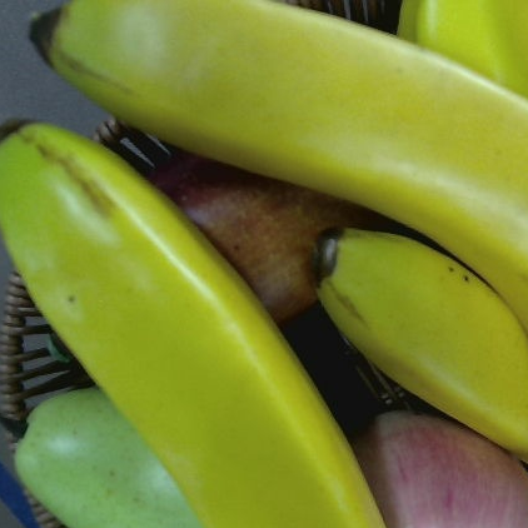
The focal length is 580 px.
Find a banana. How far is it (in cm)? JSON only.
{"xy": [170, 332], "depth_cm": 11.5}
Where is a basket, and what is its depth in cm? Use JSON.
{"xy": [36, 368], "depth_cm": 19.3}
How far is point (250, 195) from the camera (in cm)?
15.3
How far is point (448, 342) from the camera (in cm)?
14.8
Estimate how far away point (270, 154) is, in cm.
12.7
